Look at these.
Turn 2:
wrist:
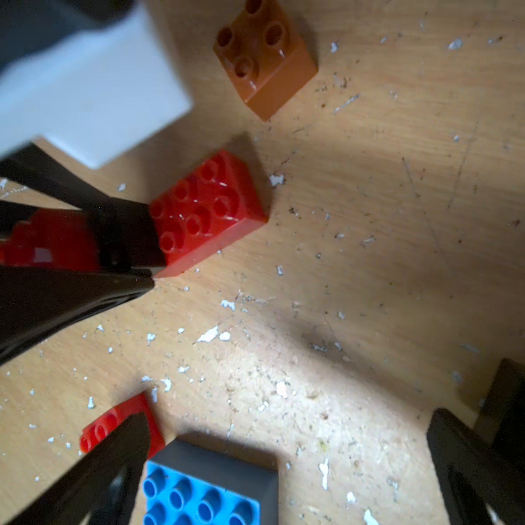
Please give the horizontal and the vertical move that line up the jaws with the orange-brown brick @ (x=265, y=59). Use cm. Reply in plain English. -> Shift 0.7 cm left and 10.2 cm up.
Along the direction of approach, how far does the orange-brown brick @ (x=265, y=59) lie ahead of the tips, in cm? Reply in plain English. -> Roughly 7.8 cm ahead of the tips.
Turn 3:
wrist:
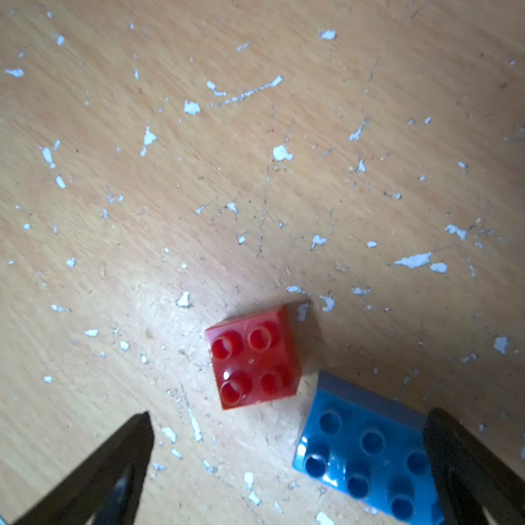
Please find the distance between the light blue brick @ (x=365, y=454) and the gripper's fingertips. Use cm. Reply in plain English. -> 3.6 cm, roughly.
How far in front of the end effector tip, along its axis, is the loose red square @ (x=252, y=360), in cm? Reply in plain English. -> Close to 2.5 cm.
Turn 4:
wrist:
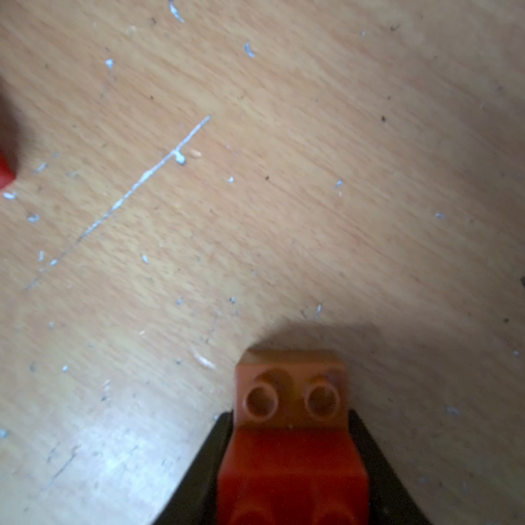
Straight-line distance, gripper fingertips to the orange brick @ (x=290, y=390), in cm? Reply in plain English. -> The orange brick @ (x=290, y=390) is 2.0 cm away.
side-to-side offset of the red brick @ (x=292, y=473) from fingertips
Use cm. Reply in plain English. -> 0.2 cm right.
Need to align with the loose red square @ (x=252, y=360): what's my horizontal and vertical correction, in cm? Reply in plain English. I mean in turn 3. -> The move is 1.2 cm left and 0.3 cm up.
